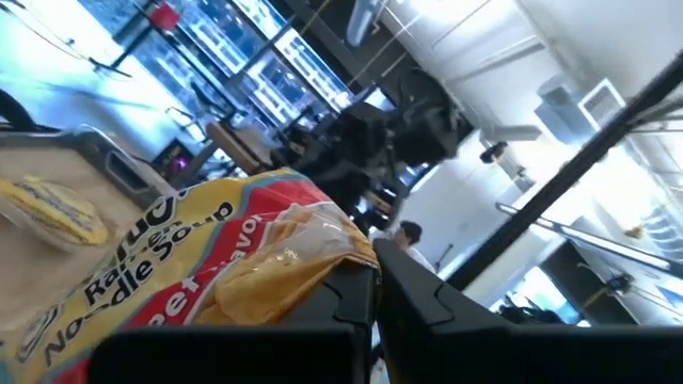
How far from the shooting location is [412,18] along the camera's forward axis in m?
3.992

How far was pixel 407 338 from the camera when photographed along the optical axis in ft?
0.228

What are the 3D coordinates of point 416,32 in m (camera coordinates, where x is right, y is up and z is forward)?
(0.880, 1.958, 4.134)

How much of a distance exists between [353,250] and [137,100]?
4.543 m

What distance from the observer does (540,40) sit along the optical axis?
268.6 centimetres

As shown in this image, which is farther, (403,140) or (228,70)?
(228,70)

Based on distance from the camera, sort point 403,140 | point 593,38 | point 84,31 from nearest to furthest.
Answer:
point 403,140 → point 593,38 → point 84,31

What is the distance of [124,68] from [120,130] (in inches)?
65.21

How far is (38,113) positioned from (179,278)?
9.769 ft

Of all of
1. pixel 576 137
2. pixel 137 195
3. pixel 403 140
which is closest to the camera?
pixel 403 140

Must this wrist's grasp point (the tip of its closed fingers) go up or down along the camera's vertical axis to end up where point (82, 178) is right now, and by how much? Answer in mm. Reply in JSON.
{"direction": "up", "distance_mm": 48}

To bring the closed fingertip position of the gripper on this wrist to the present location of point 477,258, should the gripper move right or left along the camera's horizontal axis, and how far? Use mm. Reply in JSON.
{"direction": "right", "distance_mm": 269}

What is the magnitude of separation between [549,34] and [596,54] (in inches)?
14.52

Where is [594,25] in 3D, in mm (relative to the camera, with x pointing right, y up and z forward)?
(1684, 1141, 2288)

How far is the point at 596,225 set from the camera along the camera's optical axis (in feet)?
12.563

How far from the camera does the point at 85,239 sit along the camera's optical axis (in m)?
0.392

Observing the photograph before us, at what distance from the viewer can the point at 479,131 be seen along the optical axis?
448.7 cm

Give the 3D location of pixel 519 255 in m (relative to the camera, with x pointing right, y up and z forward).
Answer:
(2.017, -0.690, 3.947)

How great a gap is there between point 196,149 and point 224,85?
1.985 meters

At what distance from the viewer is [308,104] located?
418.4 centimetres

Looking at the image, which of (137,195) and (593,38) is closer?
(137,195)

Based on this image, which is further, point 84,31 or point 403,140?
point 84,31

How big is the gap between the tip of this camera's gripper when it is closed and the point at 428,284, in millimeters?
36

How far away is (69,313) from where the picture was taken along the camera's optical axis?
11.0 cm

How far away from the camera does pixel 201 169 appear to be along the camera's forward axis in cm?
206.9

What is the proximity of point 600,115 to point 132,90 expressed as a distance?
15.130ft

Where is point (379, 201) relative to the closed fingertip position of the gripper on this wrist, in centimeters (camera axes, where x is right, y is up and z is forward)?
(3.0, 1.3, 27.9)
